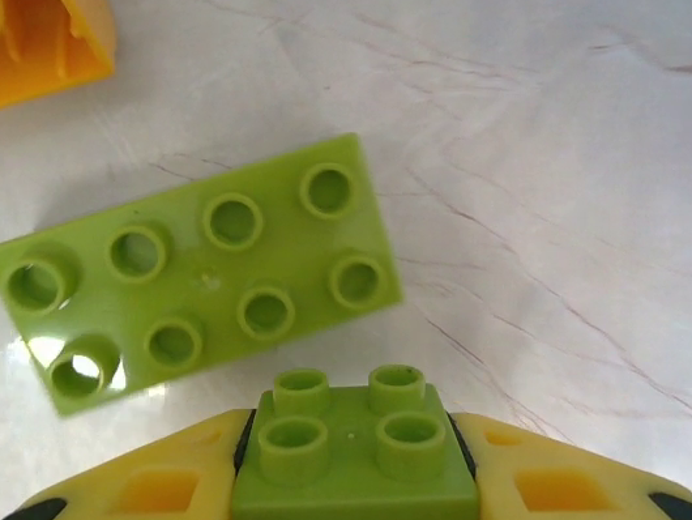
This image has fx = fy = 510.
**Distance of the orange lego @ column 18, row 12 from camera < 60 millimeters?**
No

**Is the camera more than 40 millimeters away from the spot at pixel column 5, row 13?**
Yes

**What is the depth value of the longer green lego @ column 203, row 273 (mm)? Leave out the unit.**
86

